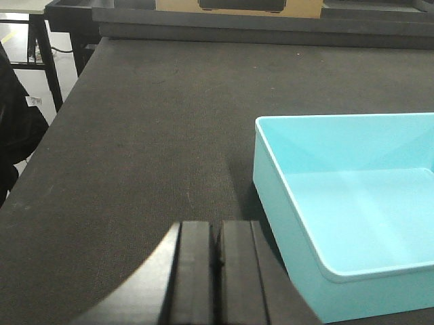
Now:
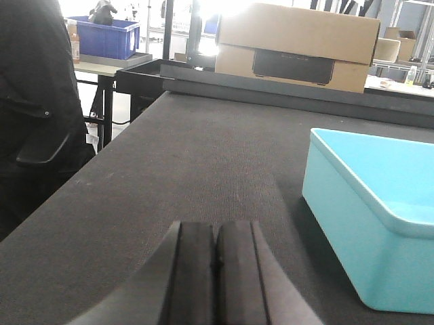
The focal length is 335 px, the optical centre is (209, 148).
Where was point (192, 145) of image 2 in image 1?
[138, 124]
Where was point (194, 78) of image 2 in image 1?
[133, 20]
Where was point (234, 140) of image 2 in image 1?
[183, 108]
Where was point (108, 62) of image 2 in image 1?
out of view
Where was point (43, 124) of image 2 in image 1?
out of view
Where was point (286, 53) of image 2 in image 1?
out of view
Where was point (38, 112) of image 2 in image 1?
out of view
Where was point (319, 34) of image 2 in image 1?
out of view
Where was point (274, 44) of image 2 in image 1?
out of view
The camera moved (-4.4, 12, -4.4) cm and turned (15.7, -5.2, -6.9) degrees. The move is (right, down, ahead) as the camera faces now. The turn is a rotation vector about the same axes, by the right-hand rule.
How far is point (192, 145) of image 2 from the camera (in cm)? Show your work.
Same point in image 1: (138, 124)
Lens distortion: small
Corrected for the turn = (138, 124) rotated by (-15.7, 5.2, 6.9) degrees = (166, 210)
Shift in y = 210 - 145 = 65 px
Pixels from centre = 210 - 148 = 62 px
Depth = (focal length · move down - pixels from centre · move ahead) / shift = (335 · 12 - 62 · (-4.4)) / 65 = (4020 - (-272.8)) / 65 = 4292.8 / 65 = 66.0 cm
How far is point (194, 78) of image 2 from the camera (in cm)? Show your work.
Same point in image 1: (133, 20)
Lens distortion: small
Corrected for the turn = (133, 20) rotated by (-15.7, 5.2, 6.9) degrees = (178, 113)
Shift in y = 113 - 78 = 35 px
Pixels from centre = 113 - 148 = -35 px
Depth = (focal length · move down - pixels from centre · move ahead) / shift = (335 · 12 - (-35) · (-4.4)) / 35 = (4020 - 154) / 35 = 3866 / 35 = 110.5 cm
